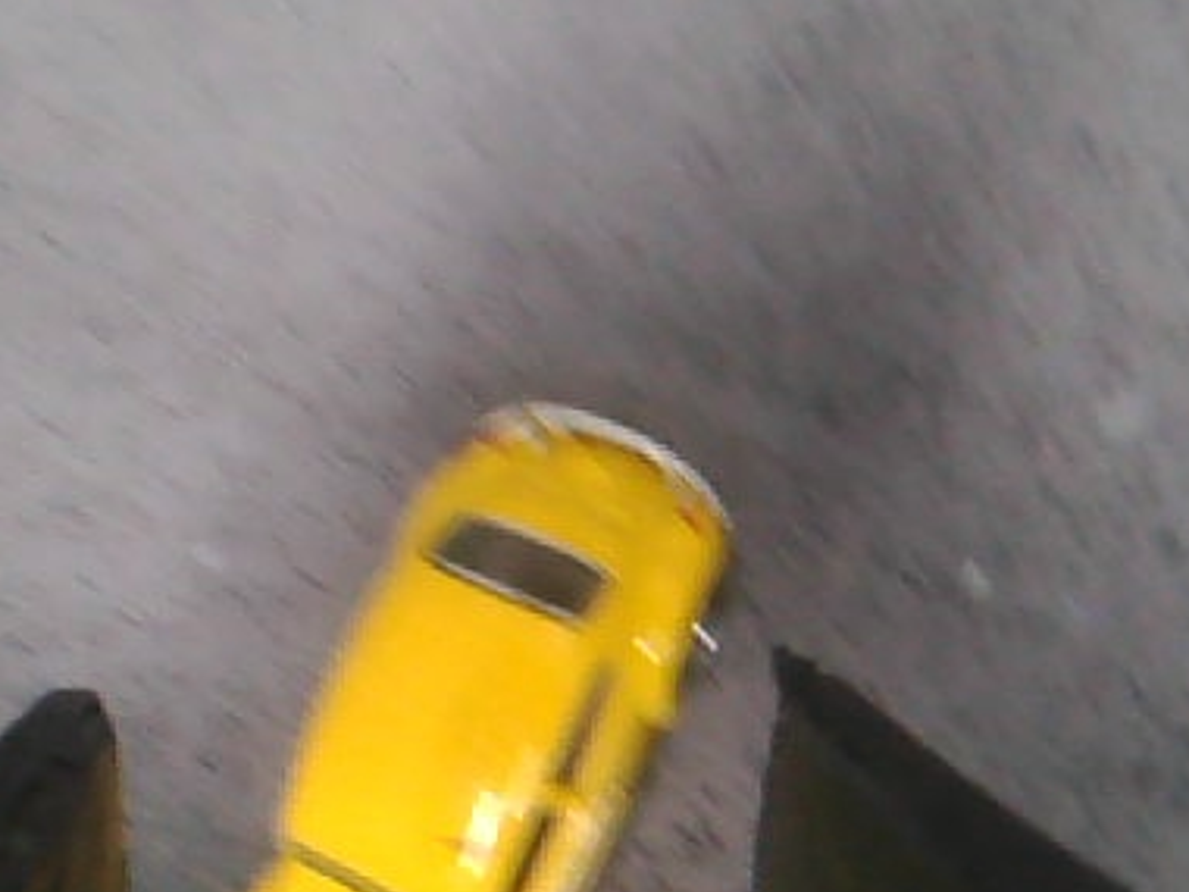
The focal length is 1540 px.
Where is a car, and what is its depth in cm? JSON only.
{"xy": [502, 686], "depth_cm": 20.1}
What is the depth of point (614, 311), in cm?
24.1
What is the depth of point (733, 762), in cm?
22.4
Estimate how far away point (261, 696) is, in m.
0.256
